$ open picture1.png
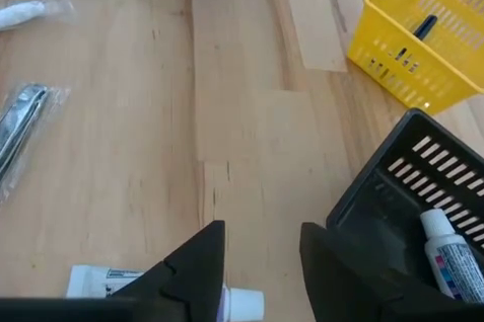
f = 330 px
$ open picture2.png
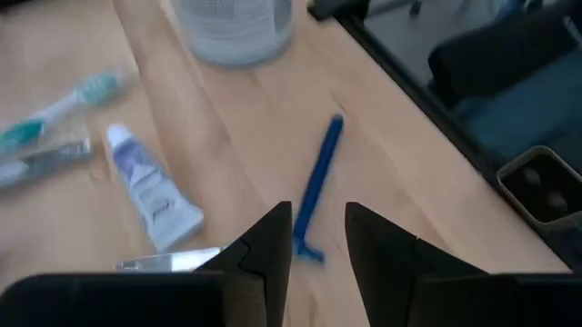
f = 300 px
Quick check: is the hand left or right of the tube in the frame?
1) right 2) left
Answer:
1
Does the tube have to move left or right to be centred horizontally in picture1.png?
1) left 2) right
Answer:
1
